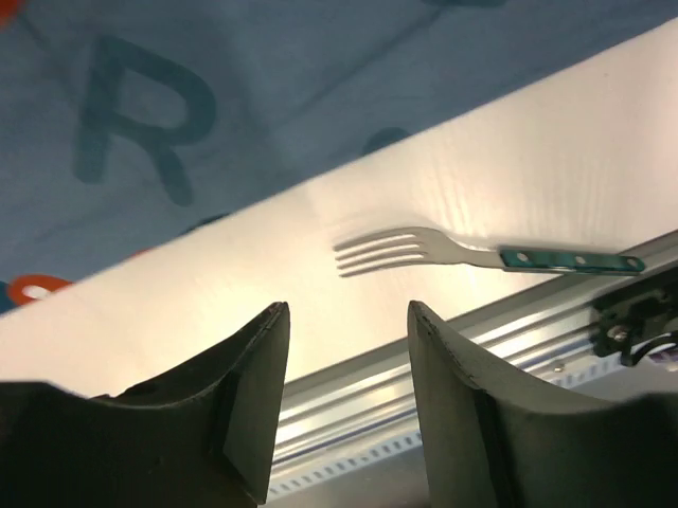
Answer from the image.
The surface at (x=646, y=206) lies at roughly 250 mm from the camera.
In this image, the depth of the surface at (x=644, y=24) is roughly 174 mm.
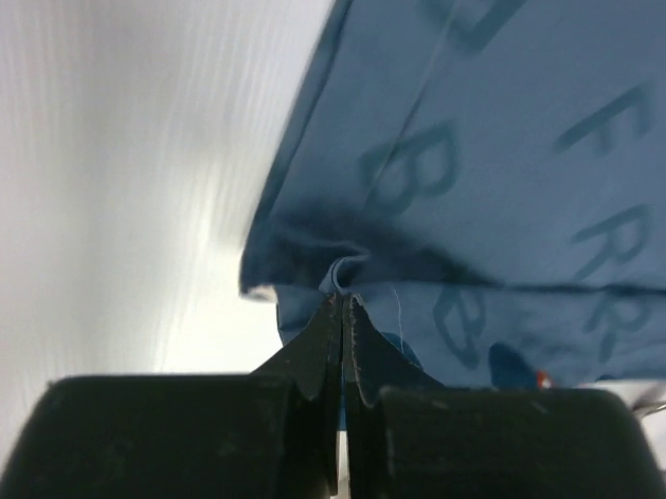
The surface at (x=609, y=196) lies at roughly 261 mm from the camera.
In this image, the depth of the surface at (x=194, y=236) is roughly 217 mm.
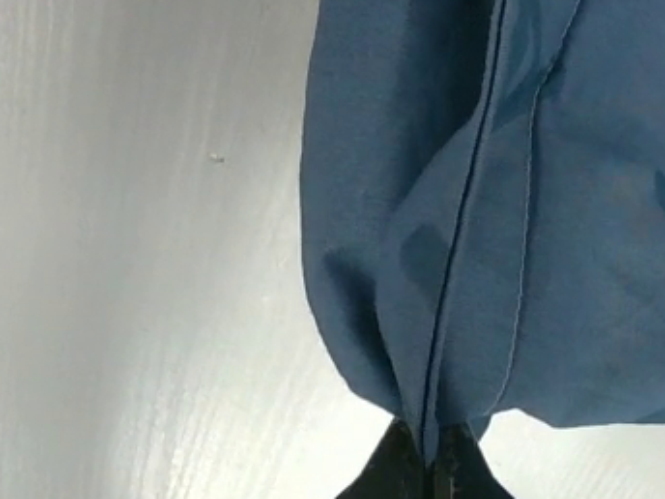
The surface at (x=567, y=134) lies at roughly 197 mm from the camera.
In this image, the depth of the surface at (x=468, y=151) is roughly 176 mm.
